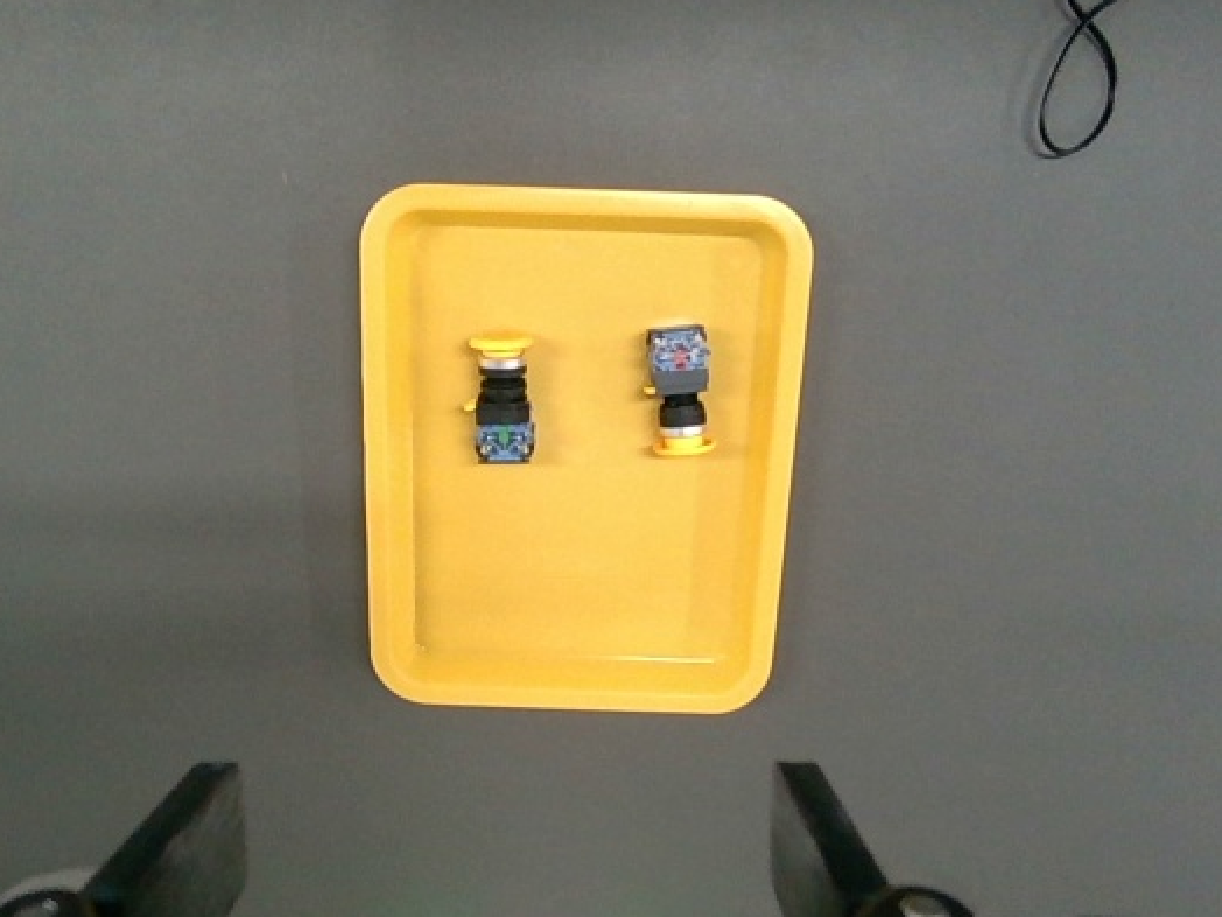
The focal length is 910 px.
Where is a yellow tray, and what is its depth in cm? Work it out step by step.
Pixel: (602, 577)
Opposite edges: (570, 708), (588, 192)
Size in pixels = √((588 − 570)² + (708 − 192)²) = 516 px
True size ≈ 33.3 cm
Distance from the camera = focal length × true size / size in pixels = 910 × 33.3 / 516 = 58.7 cm
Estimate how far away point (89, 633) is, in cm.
63.1
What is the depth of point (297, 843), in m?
0.672
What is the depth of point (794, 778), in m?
0.142
